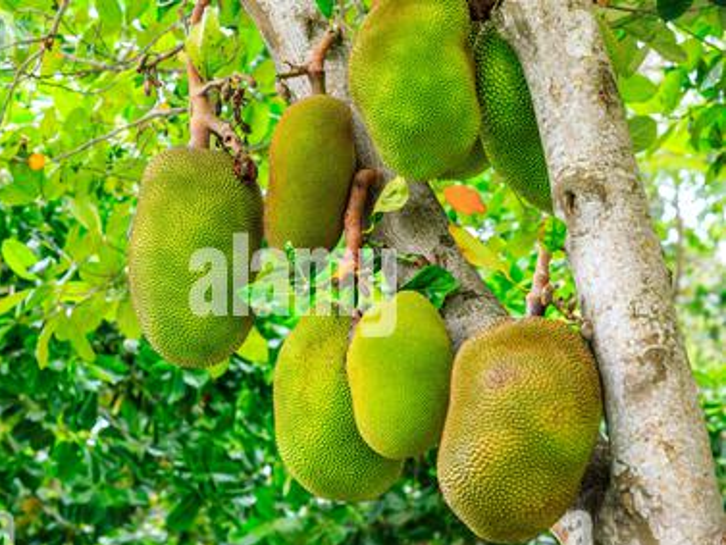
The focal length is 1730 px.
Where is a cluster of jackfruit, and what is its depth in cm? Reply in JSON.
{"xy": [447, 407], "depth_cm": 257.8}
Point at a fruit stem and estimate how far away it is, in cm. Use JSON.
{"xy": [355, 222], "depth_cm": 282.3}
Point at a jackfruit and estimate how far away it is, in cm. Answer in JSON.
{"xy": [518, 428], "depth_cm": 240.7}
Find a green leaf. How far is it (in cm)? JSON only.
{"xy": [210, 45], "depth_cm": 305.6}
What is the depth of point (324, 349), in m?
2.783
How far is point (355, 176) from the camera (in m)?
2.905
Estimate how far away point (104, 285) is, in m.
3.827
